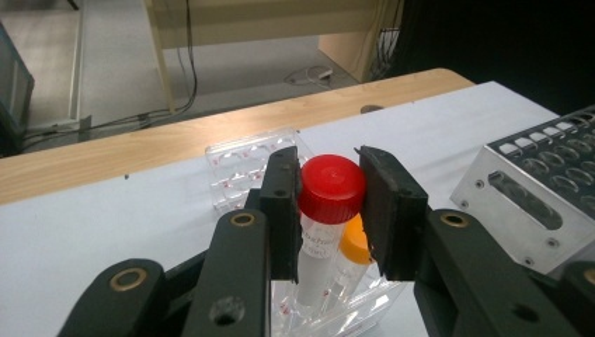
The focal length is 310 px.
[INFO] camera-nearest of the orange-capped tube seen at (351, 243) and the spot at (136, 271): the spot at (136, 271)
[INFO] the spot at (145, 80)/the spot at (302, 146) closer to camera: the spot at (302, 146)
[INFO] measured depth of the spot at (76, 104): 1558 millimetres
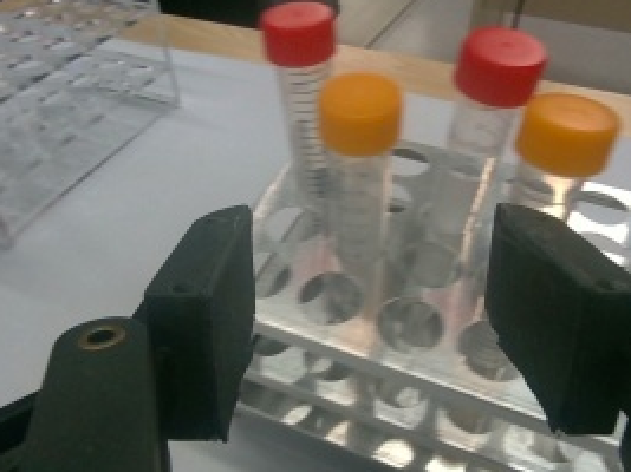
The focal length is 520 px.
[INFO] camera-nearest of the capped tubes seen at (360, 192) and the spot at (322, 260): the capped tubes seen at (360, 192)
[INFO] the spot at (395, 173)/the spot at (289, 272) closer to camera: the spot at (289, 272)
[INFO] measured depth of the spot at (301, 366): 164 millimetres
